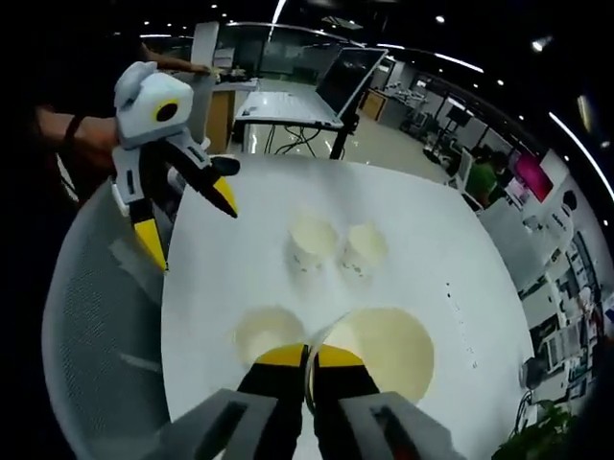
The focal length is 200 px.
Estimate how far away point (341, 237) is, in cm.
41.7
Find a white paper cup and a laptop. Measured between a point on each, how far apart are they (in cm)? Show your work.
White paper cup: at (366, 251), depth ≈ 30.5 cm
Laptop: at (301, 105), depth ≈ 48.7 cm
Gap in the image plane ≈ 43.3 cm
Depth gap = 48.7 - 30.5 = 18.2 cm
Distance = √(gap in the image plane² + depth gap²) = √(43.3² + 18.2²) = 47.0 cm
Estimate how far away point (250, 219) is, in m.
0.388
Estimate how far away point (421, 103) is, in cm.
340.6
